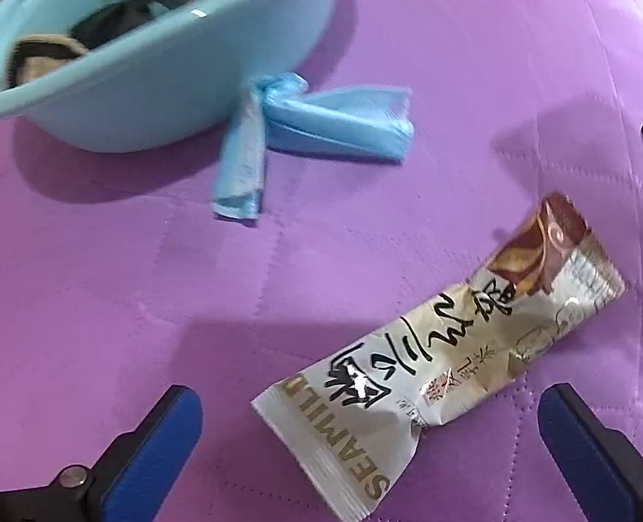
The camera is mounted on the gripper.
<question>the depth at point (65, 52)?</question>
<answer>about 178 mm</answer>
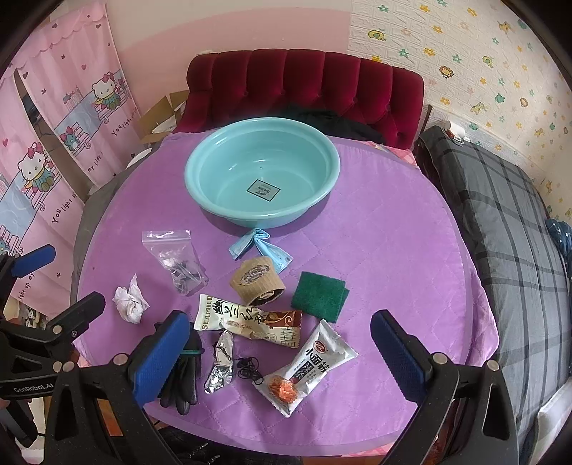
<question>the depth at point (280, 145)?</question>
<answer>about 452 mm</answer>
